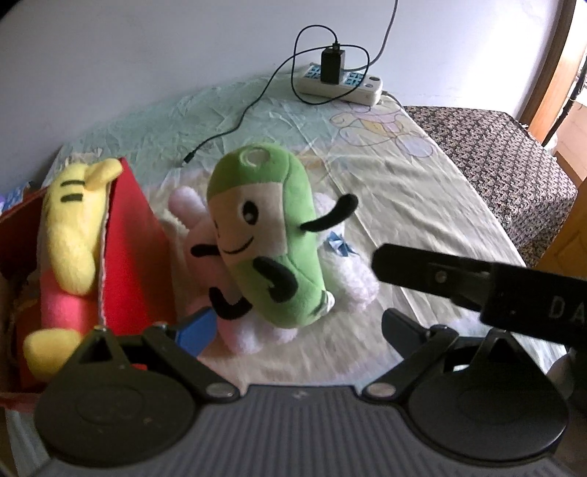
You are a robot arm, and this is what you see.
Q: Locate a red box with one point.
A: (x=136, y=257)
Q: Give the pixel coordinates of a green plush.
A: (x=272, y=239)
